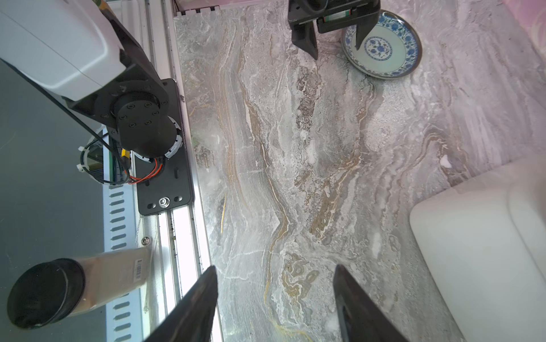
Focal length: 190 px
### Need depth of point column 132, row 128 from the camera. Use a full sentence.
Point column 132, row 128 appears at a camera distance of 19 cm.

### Let me know the depth of point column 366, row 290. Use a full sentence.
The distance between the lens and point column 366, row 290 is 26 cm.

### What depth would a depth sensor at the camera report for point column 90, row 74? Use a full sentence.
The z-distance from the camera to point column 90, row 74 is 14 cm.

### Which lies at a shorter distance from the camera: point column 409, row 261 or point column 487, row 82? Use a full sentence.
Depth-wise, of point column 409, row 261 and point column 487, row 82, the nearer is point column 409, row 261.

### Point column 272, row 24 is less than 20 cm from camera, true?
No.

### What is the distance between the camera and point column 114, row 241? Use a full sentence.
From the lens, point column 114, row 241 is about 25 cm away.

### How distant is point column 366, row 290 from point column 132, row 128? Use a full sentence.
Going straight from point column 132, row 128 to point column 366, row 290 covers 33 cm.

